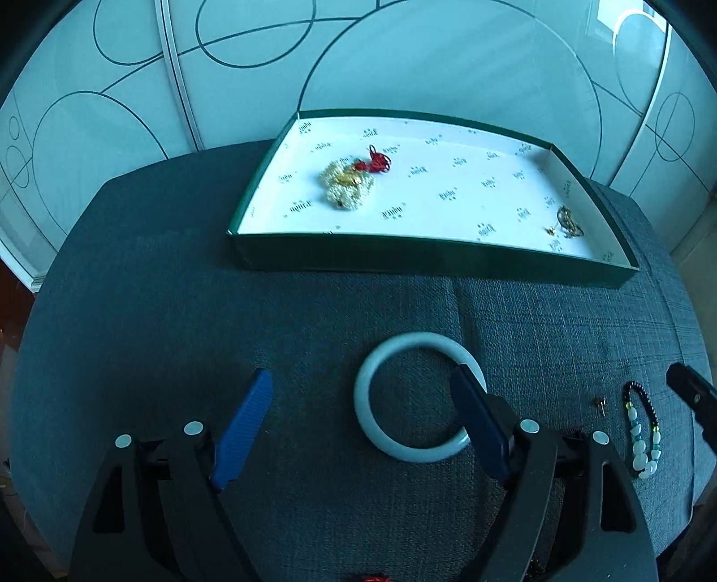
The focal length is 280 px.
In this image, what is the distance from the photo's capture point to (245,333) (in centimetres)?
15.2

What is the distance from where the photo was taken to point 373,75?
0.818 feet

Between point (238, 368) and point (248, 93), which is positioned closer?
point (238, 368)

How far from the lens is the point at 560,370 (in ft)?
0.461

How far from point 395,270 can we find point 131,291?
21.1 centimetres

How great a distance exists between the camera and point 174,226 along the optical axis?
0.203 m

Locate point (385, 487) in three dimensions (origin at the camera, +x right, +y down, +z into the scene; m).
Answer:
(0.011, 0.091, 0.110)

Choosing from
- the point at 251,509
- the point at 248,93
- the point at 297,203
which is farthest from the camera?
the point at 248,93

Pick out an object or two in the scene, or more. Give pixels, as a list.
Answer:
- pale jade bangle (390, 441)
- red cord (379, 161)
- gold chain (568, 223)
- small gold stud (599, 403)
- beaded bracelet (643, 437)

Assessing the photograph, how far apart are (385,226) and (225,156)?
0.751ft

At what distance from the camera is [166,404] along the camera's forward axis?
125 millimetres

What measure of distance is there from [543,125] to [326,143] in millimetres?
313

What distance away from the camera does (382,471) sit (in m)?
0.115

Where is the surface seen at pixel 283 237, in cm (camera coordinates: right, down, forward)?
(-4.4, -3.5, 14.6)

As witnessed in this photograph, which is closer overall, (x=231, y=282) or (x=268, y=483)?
(x=268, y=483)

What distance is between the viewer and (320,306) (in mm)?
162

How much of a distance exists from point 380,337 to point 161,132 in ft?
1.433

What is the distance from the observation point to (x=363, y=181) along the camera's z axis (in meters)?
0.213
